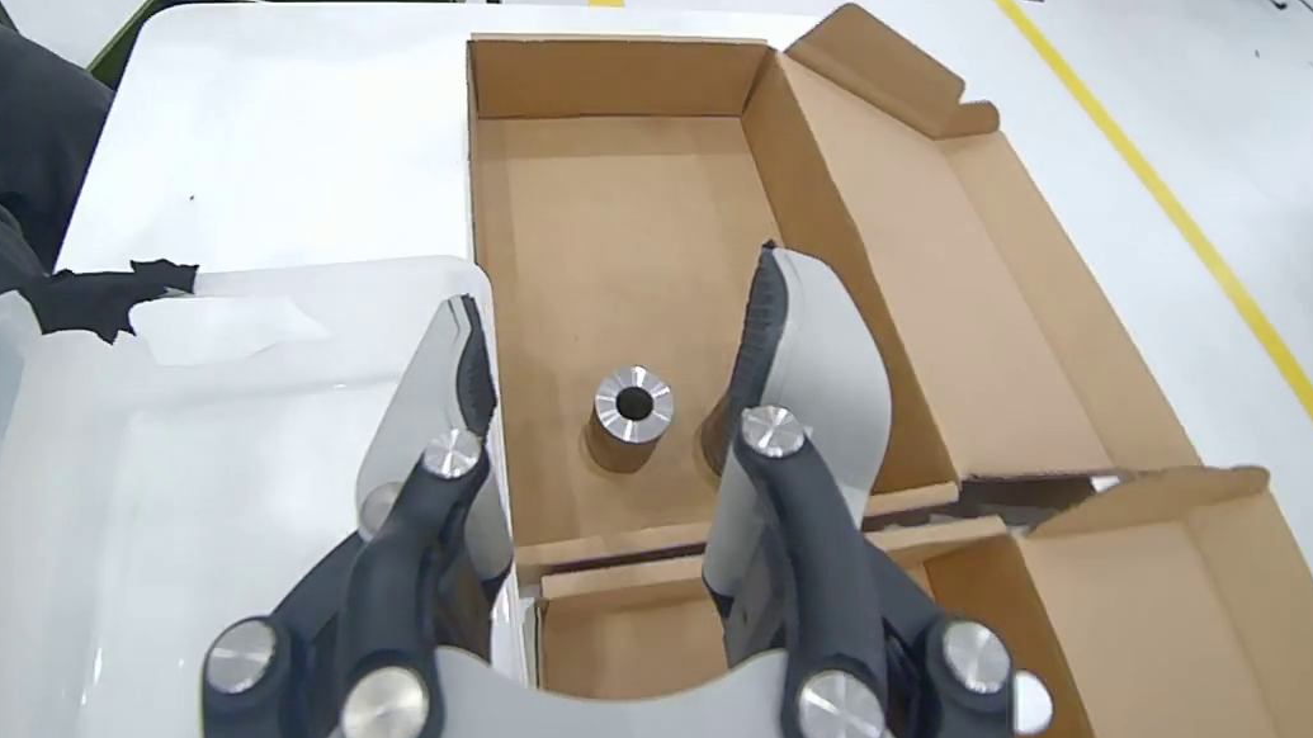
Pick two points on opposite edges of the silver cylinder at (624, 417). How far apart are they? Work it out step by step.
Actual size ≈ 3.7 cm
Opposite edges: (594, 397), (658, 440)
Size in the image = sqrt((658 - 594)^2 + (440 - 397)^2) = 77 px
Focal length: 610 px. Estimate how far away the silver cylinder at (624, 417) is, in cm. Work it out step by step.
Depth = focal length * actual size / size in the image = 610 * 3.7 / 77 = 29.3 cm
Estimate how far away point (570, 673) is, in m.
0.271
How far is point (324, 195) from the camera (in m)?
0.390
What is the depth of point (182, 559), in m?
0.272
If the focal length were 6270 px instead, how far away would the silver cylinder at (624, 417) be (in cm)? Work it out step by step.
Depth = focal length * actual size / size in the image = 6270 * 3.7 / 77 = 301.3 cm
